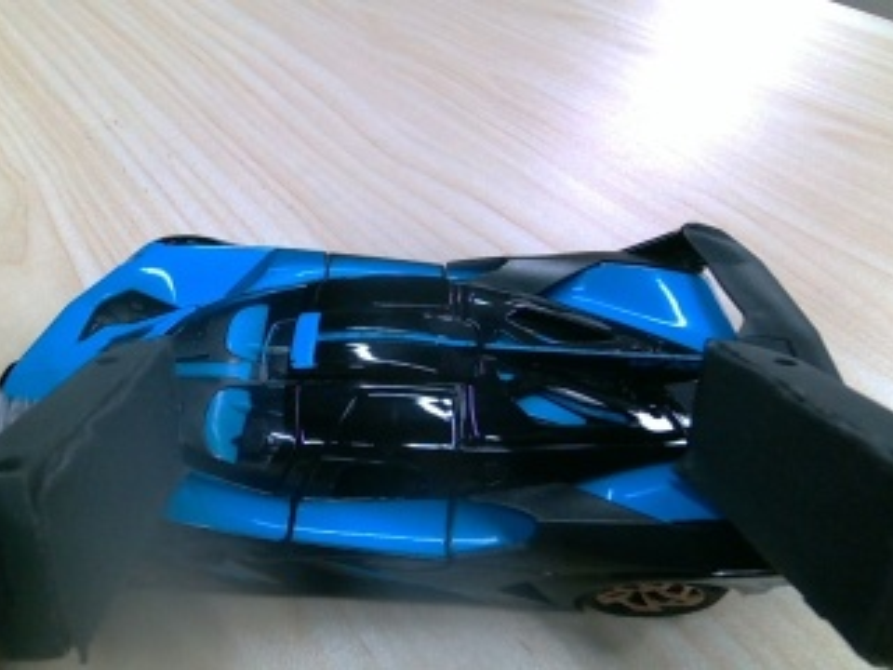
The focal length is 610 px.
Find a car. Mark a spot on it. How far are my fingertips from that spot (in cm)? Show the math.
Where the fingertips would meet: at (426, 369), depth ≈ 11.2 cm
Car: at (433, 425), depth ≈ 9.4 cm
Ahead = object depth − fingertip depth = 9.4 − 11.2 = -1.8 cm
Right of the fingertips ≈ 0.0 cm
Down from the fingertips ≈ 0.8 cm
Total distance = √(ahead² + right² + down²) = √((-1.8)² + 0.0² + 0.8²) = 2.0 cm
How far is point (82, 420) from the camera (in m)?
0.067
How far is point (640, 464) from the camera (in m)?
0.096
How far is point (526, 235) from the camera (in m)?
0.169
